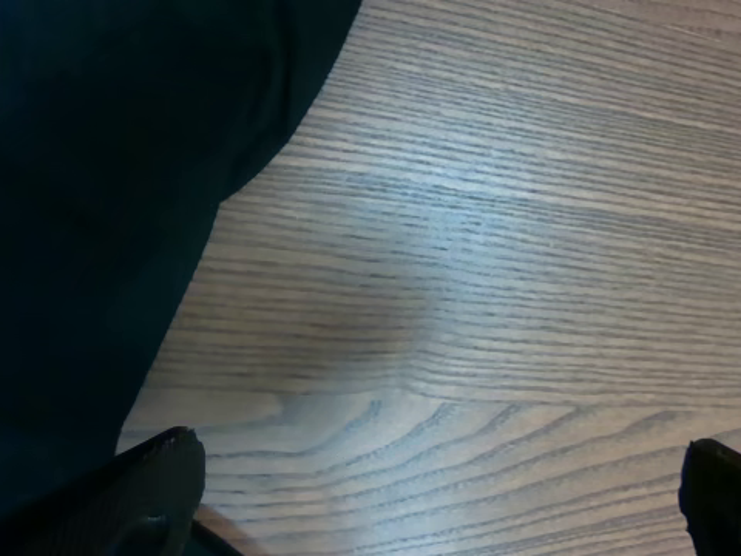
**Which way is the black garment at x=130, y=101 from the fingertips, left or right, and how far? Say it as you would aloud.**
ten centimetres left

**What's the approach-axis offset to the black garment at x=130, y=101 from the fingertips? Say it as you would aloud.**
ten centimetres

